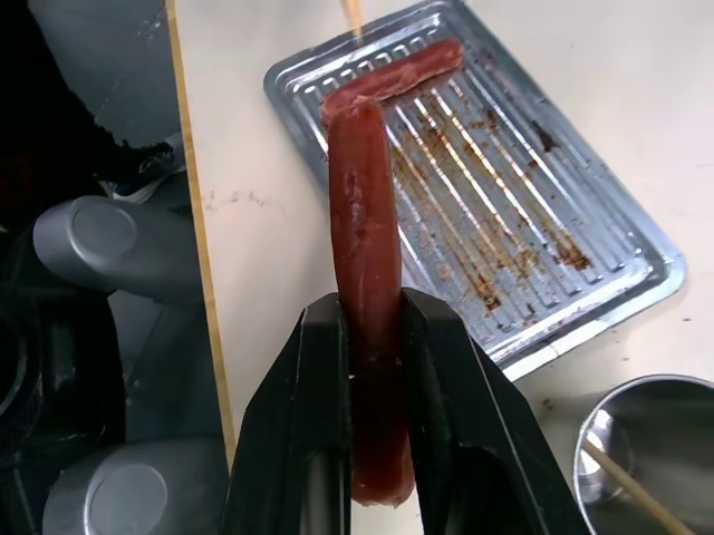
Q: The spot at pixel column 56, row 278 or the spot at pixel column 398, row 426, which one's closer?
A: The spot at pixel column 398, row 426
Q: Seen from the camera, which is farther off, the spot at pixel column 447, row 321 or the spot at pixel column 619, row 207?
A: The spot at pixel column 619, row 207
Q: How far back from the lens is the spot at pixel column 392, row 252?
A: Approx. 3.7 inches
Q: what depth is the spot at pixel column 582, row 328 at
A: Approx. 8.8 inches
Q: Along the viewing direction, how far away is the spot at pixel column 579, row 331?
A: Approx. 8.8 inches
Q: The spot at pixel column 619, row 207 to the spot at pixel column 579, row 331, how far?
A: Approx. 2.8 inches
